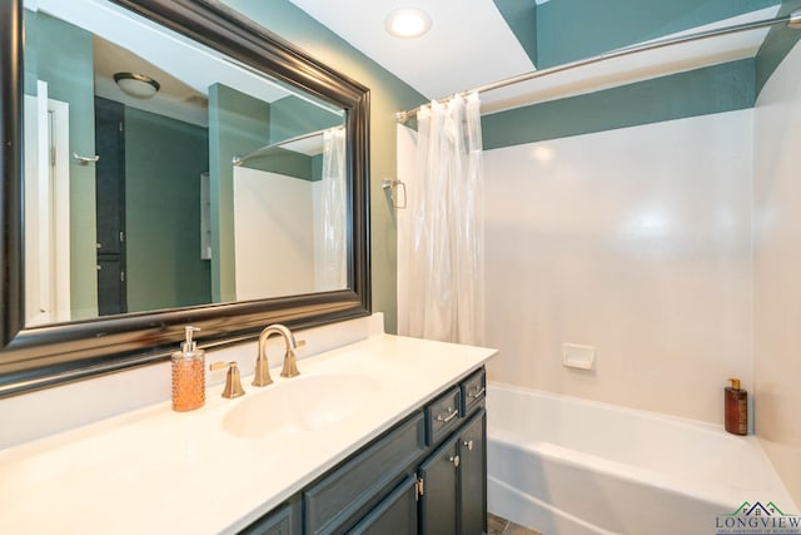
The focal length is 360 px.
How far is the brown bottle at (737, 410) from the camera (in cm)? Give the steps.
Edge pixels: (736, 377), (736, 435)
Physical size ≈ 28.3 cm
Apparent size = 435 - 377 = 58 px
Depth = focal length × physical size / apparent size = 360 × 28.3 / 58 = 175.7 cm
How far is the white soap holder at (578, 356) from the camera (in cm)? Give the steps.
Edge pixels: (561, 356), (595, 356)
Physical size ≈ 20.6 cm
Apparent size = 595 - 561 = 34 px
Depth = focal length × physical size / apparent size = 360 × 20.6 / 34 = 218.1 cm
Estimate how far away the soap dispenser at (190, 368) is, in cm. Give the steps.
Edge pixels: (189, 325), (188, 411)
Physical size ≈ 21.9 cm
Apparent size = √((189 - 188)² + (411 - 325)²) = 86 px
Depth = focal length × physical size / apparent size = 360 × 21.9 / 86 = 91.7 cm
